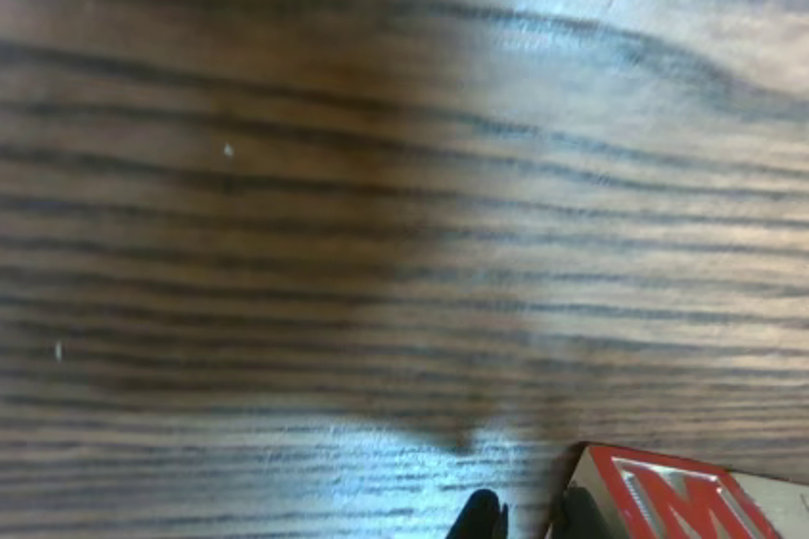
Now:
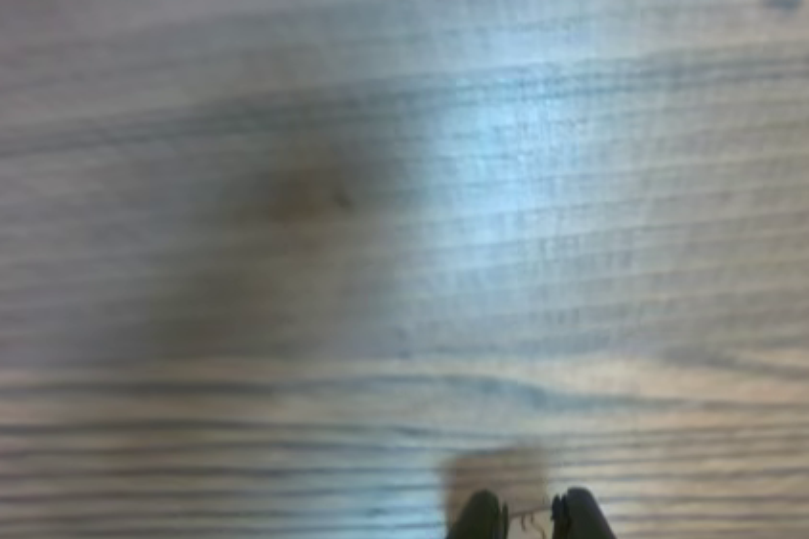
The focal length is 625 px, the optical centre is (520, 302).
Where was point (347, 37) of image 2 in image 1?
out of view
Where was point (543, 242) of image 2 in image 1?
out of view
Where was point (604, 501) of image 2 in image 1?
[792, 292]
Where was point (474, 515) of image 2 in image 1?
on the gripper
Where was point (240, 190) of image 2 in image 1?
out of view
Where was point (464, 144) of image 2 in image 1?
out of view
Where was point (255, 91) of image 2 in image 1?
out of view
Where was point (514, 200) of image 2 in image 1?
out of view
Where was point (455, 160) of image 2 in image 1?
out of view
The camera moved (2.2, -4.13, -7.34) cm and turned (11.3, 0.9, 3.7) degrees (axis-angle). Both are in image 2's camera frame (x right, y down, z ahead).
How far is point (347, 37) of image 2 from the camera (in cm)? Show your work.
Match in image 1: out of view, so can't triangulate
Estimated depth ≈ 14.6 cm
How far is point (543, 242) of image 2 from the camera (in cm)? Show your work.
Match in image 1: out of view, so can't triangulate
Estimated depth ≈ 16.5 cm
